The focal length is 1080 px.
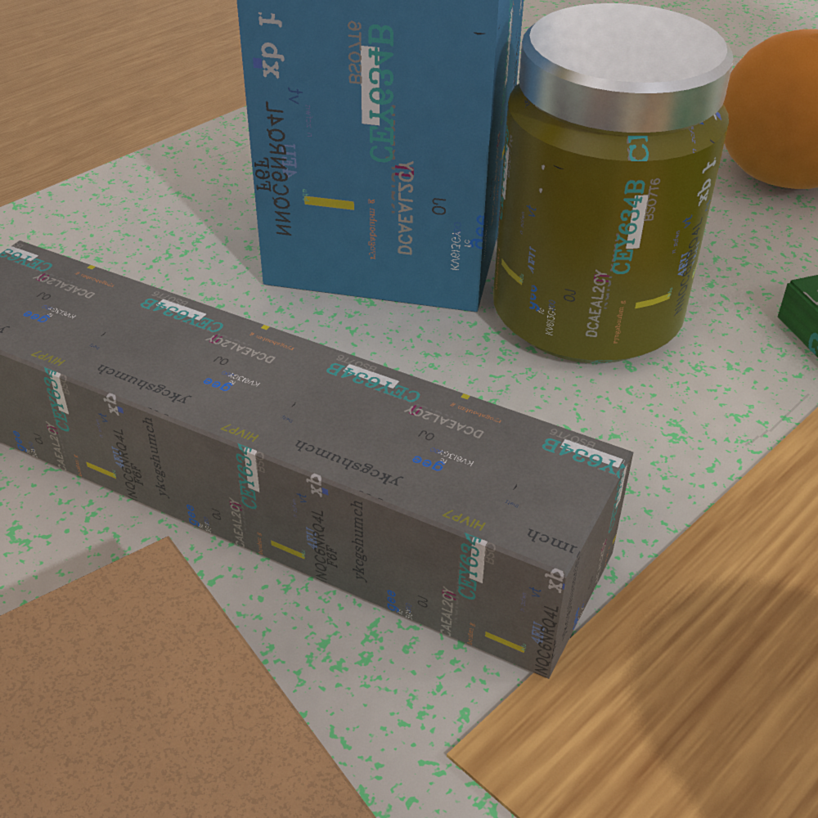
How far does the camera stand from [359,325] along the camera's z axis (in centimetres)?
35.4

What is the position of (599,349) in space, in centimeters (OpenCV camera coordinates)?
(5.8, -1.8, 33.0)

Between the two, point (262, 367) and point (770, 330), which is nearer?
point (262, 367)

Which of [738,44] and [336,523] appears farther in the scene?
[738,44]

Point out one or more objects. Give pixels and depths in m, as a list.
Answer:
- box (311, 455): 0.252 m

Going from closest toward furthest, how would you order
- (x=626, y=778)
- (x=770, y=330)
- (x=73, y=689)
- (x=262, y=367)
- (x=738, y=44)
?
(x=73, y=689) < (x=626, y=778) < (x=262, y=367) < (x=770, y=330) < (x=738, y=44)

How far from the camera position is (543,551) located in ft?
0.76

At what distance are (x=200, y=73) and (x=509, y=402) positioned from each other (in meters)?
2.17

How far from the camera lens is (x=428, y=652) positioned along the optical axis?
0.846 feet

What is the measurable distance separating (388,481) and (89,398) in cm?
8.3

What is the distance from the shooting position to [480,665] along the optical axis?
25.5 cm

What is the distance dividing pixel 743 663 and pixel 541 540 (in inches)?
2.51

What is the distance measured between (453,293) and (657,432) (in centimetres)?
8.4

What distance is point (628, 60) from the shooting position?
28.8 cm

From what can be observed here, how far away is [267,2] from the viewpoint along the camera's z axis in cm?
30.4

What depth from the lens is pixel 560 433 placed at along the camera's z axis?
259 millimetres

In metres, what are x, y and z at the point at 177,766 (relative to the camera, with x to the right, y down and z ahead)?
(-0.042, 0.065, 0.194)

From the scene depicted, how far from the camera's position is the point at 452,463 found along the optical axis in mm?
250
